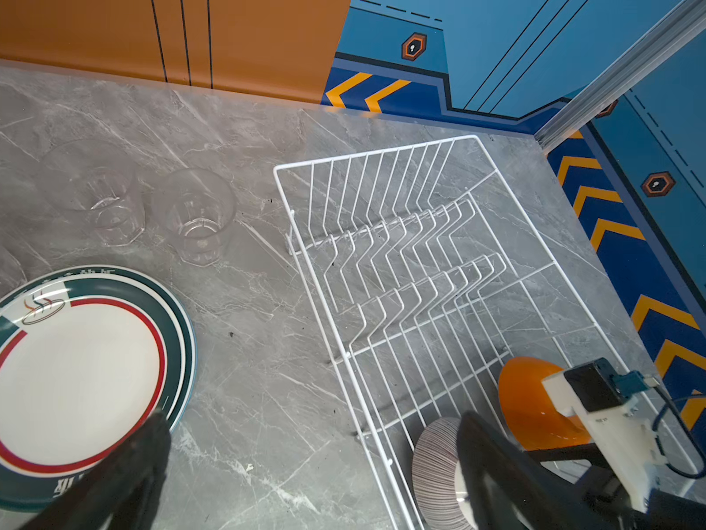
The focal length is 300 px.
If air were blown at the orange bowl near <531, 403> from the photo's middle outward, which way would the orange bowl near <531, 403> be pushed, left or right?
Right

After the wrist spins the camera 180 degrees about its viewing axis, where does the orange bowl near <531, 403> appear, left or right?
Left

